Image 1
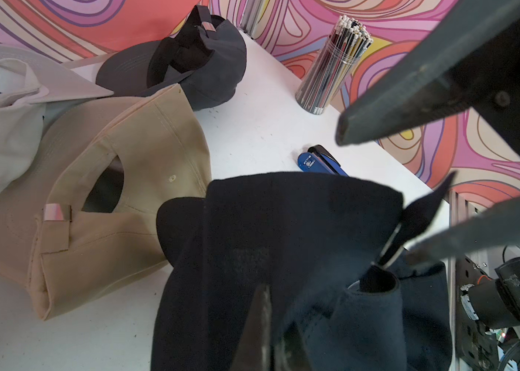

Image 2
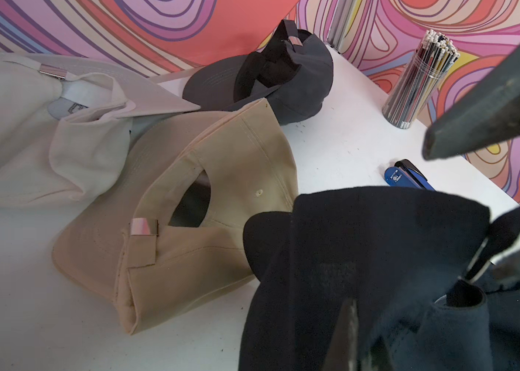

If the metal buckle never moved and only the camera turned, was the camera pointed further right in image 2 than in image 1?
no
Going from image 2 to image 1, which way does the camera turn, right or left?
right
